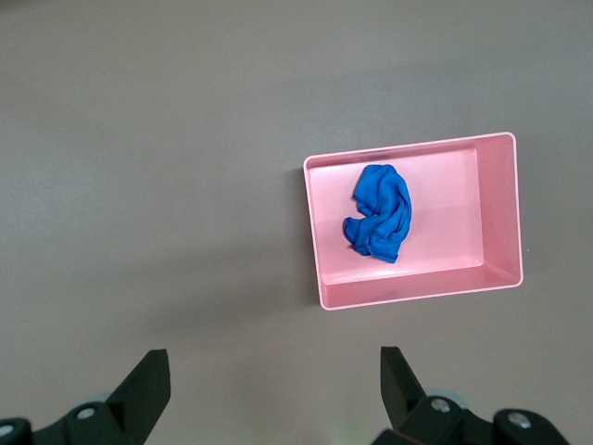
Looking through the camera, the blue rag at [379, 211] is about 61 centimetres away.
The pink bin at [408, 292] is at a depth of 59 centimetres.
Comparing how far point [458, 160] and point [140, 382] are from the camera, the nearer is point [140, 382].
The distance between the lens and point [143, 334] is 66 centimetres.
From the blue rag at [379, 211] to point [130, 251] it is 45 centimetres.
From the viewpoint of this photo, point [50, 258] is 65 centimetres away.
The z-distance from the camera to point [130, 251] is 64 centimetres.
